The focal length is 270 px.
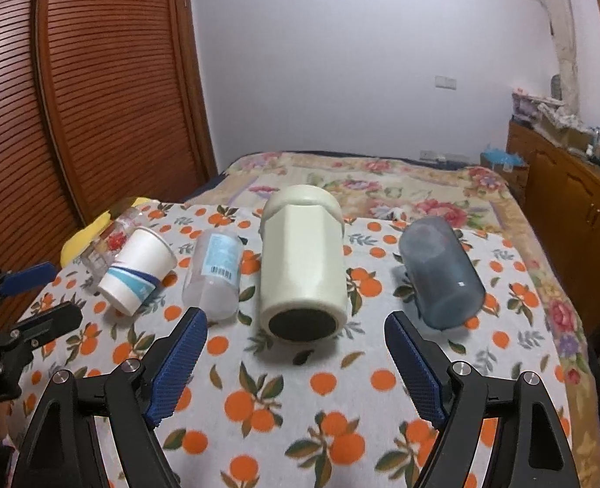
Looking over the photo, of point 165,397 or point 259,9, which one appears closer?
point 165,397

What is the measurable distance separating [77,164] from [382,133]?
196.0 cm

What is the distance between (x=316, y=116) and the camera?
1945 mm

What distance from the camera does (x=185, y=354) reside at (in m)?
0.09

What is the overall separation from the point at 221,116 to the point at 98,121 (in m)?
1.63

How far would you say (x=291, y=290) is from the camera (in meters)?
0.19

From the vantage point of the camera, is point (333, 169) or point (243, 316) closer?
point (243, 316)

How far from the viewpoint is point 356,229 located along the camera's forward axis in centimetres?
35.7

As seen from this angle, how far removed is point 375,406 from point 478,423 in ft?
0.48

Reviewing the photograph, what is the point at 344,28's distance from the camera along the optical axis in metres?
1.45

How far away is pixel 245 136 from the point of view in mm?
2189

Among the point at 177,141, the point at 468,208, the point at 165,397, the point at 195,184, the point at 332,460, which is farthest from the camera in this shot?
the point at 195,184

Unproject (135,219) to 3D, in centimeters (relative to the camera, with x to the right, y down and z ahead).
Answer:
(-22.3, -3.2, 31.5)

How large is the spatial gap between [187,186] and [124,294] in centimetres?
109.7

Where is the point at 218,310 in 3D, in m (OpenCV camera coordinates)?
(-0.075, 0.062, 0.238)

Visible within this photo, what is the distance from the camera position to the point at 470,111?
1.56 m

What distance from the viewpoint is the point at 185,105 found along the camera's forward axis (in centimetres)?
107.9

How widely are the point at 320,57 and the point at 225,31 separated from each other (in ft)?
2.73

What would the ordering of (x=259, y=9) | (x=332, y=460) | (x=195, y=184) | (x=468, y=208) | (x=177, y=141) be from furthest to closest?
(x=259, y=9) → (x=195, y=184) → (x=177, y=141) → (x=468, y=208) → (x=332, y=460)

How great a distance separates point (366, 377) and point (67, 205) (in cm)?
92.9

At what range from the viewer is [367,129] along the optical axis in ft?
6.25

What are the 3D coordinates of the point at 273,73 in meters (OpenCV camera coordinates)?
(-0.202, -1.328, 1.794)

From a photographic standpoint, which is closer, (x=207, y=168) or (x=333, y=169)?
(x=333, y=169)
